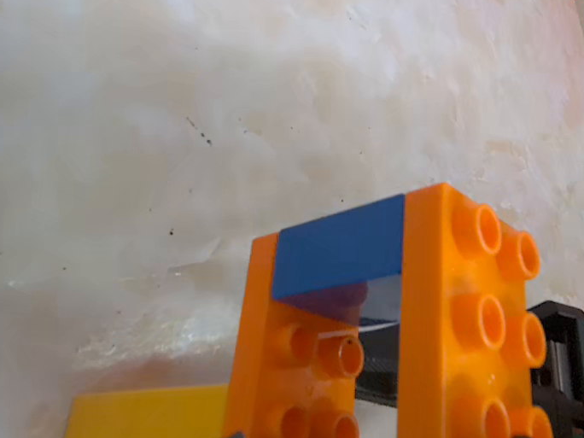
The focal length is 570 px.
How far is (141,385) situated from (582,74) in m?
0.612

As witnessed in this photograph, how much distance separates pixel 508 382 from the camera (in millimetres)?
92

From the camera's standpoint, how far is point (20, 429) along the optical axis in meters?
0.182

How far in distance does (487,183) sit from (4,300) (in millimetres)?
318

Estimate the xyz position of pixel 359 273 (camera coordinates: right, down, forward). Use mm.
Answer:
(12, 8, 101)

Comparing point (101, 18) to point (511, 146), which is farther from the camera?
point (511, 146)

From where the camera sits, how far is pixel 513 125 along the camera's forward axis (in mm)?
456

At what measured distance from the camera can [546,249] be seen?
450 mm

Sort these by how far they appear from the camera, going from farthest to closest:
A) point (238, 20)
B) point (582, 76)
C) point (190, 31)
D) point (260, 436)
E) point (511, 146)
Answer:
point (582, 76), point (511, 146), point (238, 20), point (190, 31), point (260, 436)

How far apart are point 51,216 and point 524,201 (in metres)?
0.357

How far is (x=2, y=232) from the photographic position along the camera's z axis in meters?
0.187

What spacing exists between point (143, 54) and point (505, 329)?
183 millimetres

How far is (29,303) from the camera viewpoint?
0.620 feet

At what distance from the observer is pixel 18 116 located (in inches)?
7.69

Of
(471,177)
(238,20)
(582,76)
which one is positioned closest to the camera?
(238,20)

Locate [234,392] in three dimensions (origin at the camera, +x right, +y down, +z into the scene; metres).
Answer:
(-0.010, 0.029, 0.113)

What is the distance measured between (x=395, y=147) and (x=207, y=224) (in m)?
0.142

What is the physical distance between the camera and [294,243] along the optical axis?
113mm

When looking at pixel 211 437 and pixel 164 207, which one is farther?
pixel 164 207

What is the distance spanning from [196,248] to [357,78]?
0.144 meters

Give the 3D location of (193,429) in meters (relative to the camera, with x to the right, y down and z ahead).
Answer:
(-0.021, 0.044, 0.143)

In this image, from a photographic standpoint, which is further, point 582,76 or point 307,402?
point 582,76

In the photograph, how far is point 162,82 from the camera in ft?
0.765
